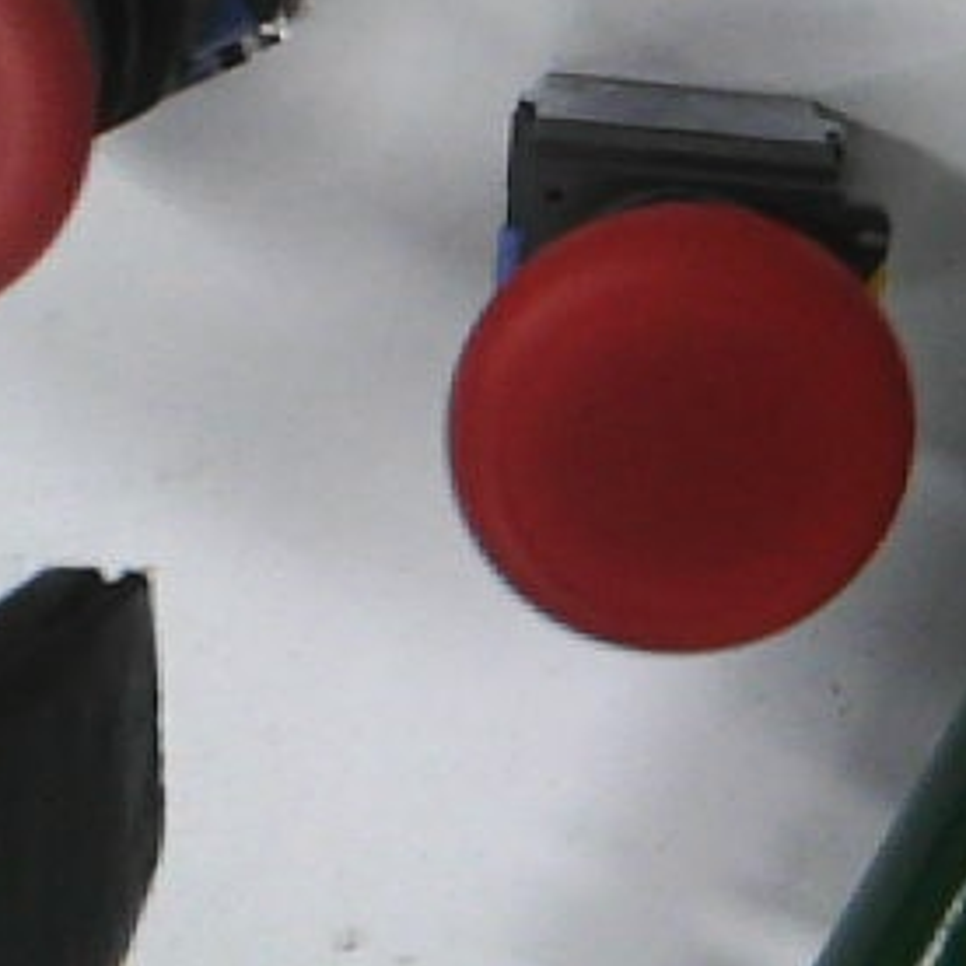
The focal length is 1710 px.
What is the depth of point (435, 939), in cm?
24.1
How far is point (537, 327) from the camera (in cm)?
13.6
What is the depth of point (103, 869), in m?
0.105
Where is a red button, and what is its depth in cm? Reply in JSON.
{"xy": [677, 407], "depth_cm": 13.7}
